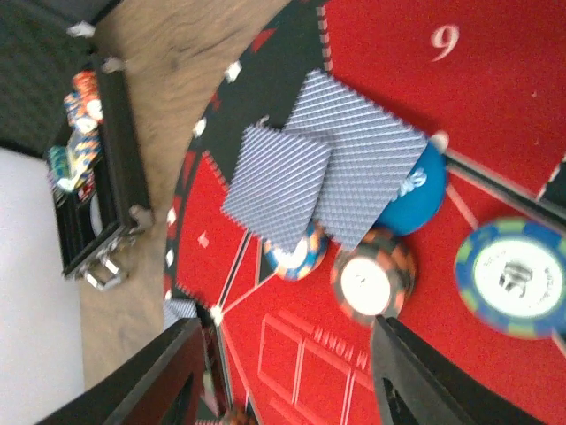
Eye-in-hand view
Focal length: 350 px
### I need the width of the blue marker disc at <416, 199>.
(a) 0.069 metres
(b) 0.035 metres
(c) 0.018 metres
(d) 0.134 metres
c

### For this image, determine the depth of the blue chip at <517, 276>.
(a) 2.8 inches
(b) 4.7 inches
b

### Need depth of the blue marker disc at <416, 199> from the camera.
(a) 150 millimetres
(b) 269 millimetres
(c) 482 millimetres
a

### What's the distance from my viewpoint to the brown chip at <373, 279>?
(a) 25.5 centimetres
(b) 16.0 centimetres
b

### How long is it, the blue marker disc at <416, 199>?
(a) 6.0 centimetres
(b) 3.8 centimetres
b

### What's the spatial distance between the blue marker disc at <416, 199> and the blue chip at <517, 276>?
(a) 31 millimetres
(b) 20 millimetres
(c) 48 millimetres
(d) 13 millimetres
c

